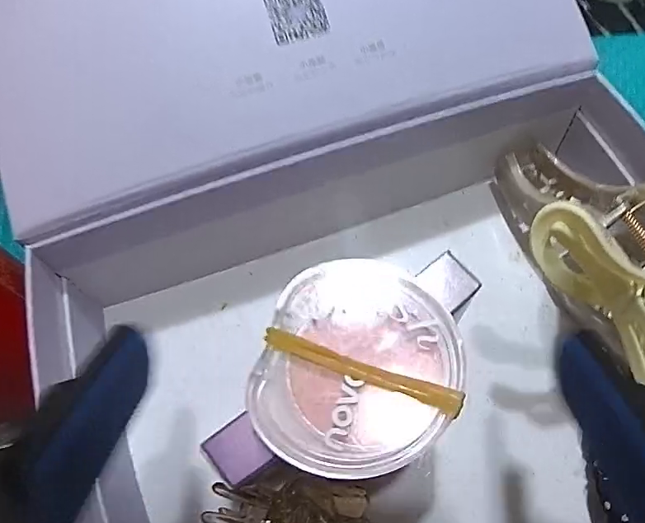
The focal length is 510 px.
Measured from the camera, the farther of the surface at column 38, row 445 and the surface at column 546, row 55 is the surface at column 546, row 55.
The actual distance between the surface at column 176, row 341 and the surface at column 35, row 345 is close to 62 mm.
The surface at column 546, row 478 lies at roughly 158 mm from the camera.
The surface at column 176, row 341 is at a depth of 189 mm.
Checking the surface at column 4, row 465 against the surface at column 35, row 345, the farther from the camera turns out to be the surface at column 35, row 345.
The straight-line distance between the surface at column 230, row 21 and the surface at column 546, row 478 is 192 mm.
Going straight from the surface at column 38, row 445 to the surface at column 4, row 465 covers 8 mm.
Measured from the camera, the surface at column 230, row 21 is 147 mm away.
